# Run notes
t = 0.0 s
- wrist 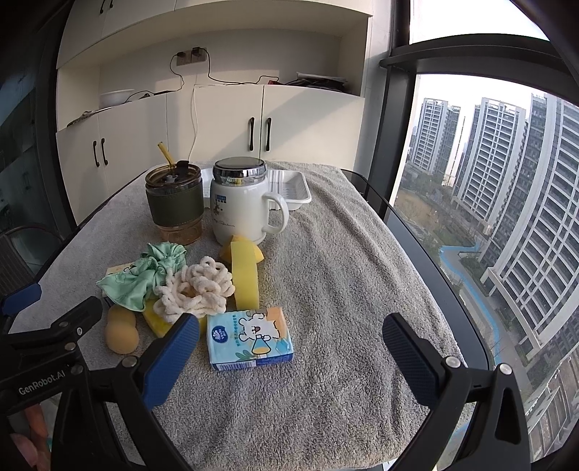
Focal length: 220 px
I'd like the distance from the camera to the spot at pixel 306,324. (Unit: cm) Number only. 23.0
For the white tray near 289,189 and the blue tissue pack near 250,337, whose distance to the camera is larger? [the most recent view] white tray
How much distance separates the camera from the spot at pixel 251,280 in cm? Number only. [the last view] 21.6
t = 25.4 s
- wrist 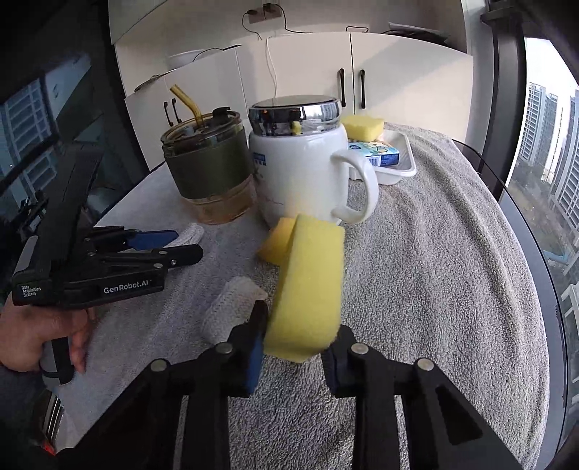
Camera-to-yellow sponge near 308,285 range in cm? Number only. 9.1
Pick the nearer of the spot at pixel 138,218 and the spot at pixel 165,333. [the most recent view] spot at pixel 165,333
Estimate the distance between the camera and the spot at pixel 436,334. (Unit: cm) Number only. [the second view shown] 12.4
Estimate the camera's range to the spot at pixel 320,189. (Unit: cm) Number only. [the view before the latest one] 51.5
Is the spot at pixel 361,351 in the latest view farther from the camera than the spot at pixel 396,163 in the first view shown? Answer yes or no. no
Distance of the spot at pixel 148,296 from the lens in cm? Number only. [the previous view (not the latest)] 17.8
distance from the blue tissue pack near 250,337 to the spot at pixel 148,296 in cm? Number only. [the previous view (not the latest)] 10.7
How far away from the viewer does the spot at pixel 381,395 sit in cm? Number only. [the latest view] 5.3
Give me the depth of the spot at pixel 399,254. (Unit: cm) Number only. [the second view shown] 18.1
